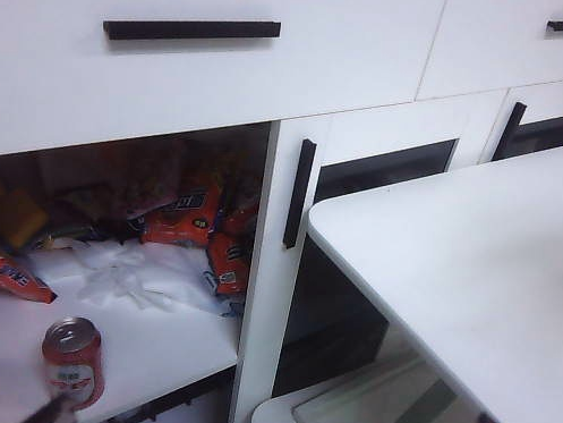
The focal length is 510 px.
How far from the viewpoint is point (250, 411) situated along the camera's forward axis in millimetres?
891

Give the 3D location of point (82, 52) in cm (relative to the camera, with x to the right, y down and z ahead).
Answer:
(-15.2, -12.2, 40.9)

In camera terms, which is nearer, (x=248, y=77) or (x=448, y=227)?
(x=248, y=77)

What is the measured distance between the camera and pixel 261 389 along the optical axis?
2.830 ft

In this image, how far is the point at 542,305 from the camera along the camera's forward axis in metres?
0.530

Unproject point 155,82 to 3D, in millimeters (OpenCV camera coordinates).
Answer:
(-107, -111, 452)

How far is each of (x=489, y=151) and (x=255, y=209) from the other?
42.4 centimetres

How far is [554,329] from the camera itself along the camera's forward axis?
1.648ft

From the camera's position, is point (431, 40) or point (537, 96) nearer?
point (431, 40)

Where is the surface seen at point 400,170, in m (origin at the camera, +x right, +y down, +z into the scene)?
(0.167, -0.058, 0.713)

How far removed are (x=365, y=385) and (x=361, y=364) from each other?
0.117 meters

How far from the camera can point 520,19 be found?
2.144 feet

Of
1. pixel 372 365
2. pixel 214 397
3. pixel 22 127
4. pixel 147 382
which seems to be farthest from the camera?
pixel 214 397

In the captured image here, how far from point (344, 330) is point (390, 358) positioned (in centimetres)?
12.5

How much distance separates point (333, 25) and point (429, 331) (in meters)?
0.314

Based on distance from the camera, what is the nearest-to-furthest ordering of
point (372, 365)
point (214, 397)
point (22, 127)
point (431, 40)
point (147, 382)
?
point (22, 127), point (431, 40), point (147, 382), point (372, 365), point (214, 397)

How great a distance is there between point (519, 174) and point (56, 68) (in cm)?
65.8

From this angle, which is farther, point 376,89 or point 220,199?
point 220,199

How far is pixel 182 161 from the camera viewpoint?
40.38 inches

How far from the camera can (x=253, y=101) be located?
515 millimetres

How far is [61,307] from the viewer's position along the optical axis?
0.833 meters

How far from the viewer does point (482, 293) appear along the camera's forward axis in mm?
535

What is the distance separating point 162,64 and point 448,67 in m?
0.367
